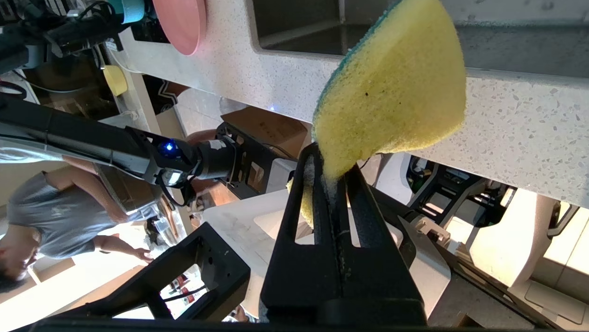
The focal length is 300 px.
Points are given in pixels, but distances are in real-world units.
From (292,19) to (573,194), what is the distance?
0.480 meters

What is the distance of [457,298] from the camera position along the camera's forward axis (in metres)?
0.388

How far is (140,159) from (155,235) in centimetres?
145.2

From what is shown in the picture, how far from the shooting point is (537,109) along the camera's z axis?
0.816ft

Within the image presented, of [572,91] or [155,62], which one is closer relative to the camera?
[572,91]

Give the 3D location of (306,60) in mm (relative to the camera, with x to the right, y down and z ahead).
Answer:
(17, -148, 422)

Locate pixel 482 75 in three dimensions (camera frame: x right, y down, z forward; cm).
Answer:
(17.0, -8.2, 27.1)

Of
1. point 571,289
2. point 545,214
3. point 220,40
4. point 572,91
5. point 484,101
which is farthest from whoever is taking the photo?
point 571,289

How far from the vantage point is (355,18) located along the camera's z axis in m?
0.580

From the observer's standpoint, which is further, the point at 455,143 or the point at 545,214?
the point at 545,214

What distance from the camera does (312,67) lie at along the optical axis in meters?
0.420

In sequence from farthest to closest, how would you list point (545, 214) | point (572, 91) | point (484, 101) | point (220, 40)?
point (545, 214), point (220, 40), point (484, 101), point (572, 91)

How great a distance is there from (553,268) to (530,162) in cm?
116.4

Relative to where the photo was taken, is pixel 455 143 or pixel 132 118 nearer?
pixel 455 143

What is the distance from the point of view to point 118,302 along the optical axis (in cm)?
31.0

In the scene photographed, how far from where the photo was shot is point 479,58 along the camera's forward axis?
1.008 feet

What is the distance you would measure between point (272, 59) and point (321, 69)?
104mm

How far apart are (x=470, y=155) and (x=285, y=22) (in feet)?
1.291

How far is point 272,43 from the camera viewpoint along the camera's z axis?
523 millimetres

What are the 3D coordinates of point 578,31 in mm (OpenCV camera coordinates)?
(318, -149, 333)

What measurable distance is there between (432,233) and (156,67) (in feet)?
2.755

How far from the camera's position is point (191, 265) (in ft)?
1.173

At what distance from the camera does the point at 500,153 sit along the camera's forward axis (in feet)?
0.926
